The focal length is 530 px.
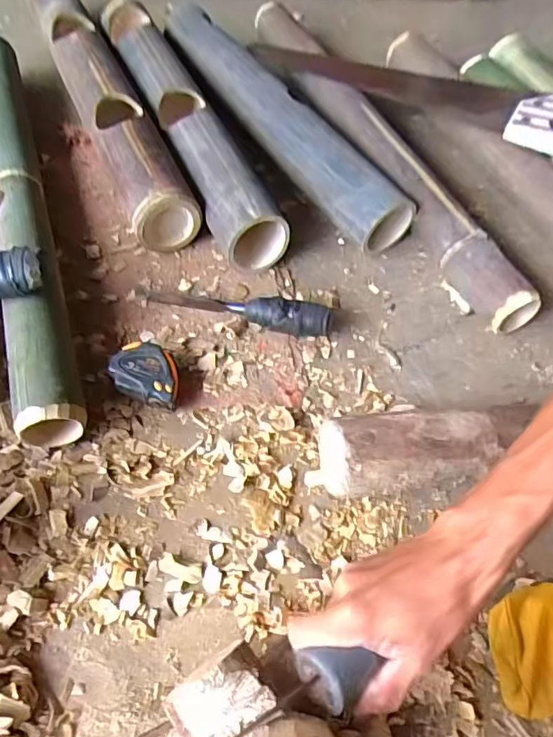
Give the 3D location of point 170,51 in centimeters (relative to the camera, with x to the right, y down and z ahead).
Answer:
(-15.0, -44.2, 76.9)

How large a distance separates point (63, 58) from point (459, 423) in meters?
0.72

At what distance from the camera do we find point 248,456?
1.647 feet

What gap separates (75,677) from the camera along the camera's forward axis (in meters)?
0.39

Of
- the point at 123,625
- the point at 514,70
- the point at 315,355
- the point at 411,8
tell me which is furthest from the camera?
the point at 411,8

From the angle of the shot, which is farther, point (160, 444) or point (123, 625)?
point (160, 444)

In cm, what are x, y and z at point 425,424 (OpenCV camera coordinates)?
(12.8, 5.0, 46.7)

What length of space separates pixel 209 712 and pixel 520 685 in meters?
0.25

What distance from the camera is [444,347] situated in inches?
23.76

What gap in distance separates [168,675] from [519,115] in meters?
0.71

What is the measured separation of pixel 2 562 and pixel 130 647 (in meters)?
0.13

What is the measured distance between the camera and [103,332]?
561mm

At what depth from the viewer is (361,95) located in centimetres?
73.7

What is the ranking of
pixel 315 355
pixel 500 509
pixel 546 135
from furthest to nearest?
pixel 546 135 > pixel 315 355 > pixel 500 509

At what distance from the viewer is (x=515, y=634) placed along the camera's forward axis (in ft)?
1.42

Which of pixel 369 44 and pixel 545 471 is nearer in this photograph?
pixel 545 471

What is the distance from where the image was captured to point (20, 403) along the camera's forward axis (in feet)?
1.46

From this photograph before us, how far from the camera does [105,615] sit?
418 millimetres

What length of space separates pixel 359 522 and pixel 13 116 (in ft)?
2.16

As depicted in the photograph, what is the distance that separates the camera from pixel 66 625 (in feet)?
1.36

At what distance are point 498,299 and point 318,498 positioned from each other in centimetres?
27.9

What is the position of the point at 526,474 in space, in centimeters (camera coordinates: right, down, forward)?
(14.9, 6.4, 32.5)

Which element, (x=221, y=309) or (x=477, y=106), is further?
(x=477, y=106)
